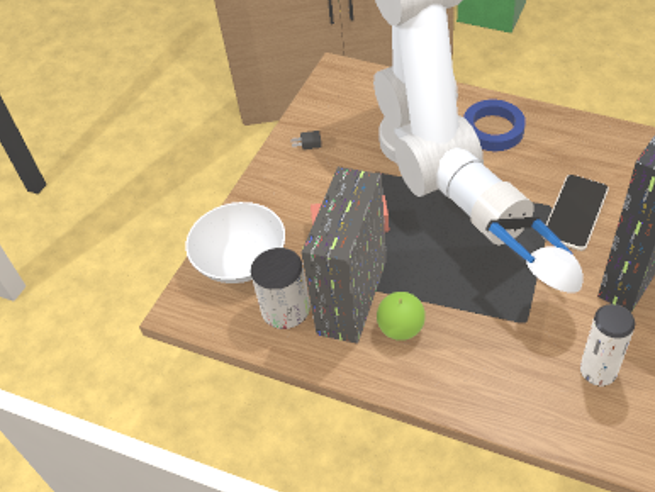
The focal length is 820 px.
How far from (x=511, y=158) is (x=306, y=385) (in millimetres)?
550

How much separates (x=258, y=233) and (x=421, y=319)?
0.33m

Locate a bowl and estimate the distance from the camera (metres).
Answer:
[233, 240], 1.356 metres

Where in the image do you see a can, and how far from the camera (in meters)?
(606, 345), 1.051 meters

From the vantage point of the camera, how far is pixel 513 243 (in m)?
1.13

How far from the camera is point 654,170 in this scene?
98.7cm

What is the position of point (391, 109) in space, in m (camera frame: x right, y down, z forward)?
(0.106, -0.227, 1.361)

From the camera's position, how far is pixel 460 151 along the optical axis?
1.25m

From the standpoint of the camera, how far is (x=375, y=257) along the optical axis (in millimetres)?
1221

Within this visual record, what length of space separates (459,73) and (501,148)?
1483 millimetres

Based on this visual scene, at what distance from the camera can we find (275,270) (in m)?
1.18

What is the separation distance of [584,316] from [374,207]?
1.192 ft

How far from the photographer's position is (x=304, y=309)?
48.49 inches

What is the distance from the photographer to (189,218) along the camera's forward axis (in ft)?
8.29

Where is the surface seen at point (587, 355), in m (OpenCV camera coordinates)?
(0.356, 0.150, 1.102)

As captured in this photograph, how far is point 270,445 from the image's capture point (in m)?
2.04
